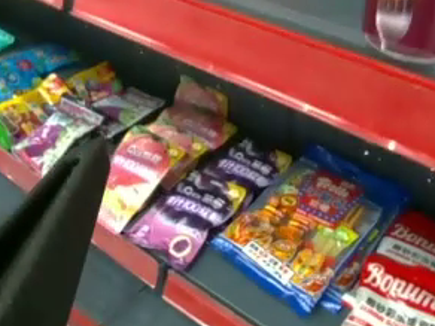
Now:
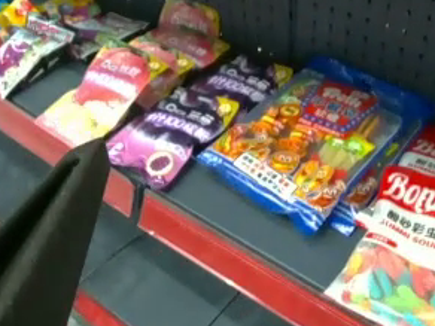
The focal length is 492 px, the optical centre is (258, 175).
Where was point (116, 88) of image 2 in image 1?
[141, 173]
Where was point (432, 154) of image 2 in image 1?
[407, 239]
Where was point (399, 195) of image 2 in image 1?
[377, 283]
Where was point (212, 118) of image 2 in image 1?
[223, 202]
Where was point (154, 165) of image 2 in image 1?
[176, 248]
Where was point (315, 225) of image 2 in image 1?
[308, 307]
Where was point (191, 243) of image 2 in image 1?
[207, 316]
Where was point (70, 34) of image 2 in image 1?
[99, 117]
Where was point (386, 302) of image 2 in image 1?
out of view
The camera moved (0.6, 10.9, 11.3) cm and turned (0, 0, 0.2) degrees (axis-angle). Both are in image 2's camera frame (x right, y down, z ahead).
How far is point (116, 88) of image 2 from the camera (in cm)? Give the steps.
Same point in image 1: (141, 173)
Lens distortion: small
With the camera's turn undone = (141, 173) rotated by (0, 0, -0.2) degrees = (141, 173)
Parallax in y = 173 - 88 = 85 px
Pixels from centre = 173 - 175 = -2 px
Depth = (focal length * move down - pixels from centre * move ahead) / parallax = (492 * 10.9 - (-2) * 11.3) / 85 = (5362.8 - (-22.6)) / 85 = 5385.4 / 85 = 63.4 cm
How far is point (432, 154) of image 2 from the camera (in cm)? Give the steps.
Same point in image 1: (407, 239)
Lens distortion: small
With the camera's turn undone = (407, 239) rotated by (0, 0, -0.2) degrees = (407, 238)
Parallax in y = 238 - 154 = 84 px
Pixels from centre = 238 - 175 = 63 px
Depth = (focal length * move down - pixels from centre * move ahead) / parallax = (492 * 10.9 - 63 * 11.3) / 84 = (5362.8 - 711.9) / 84 = 4650.9 / 84 = 55.4 cm
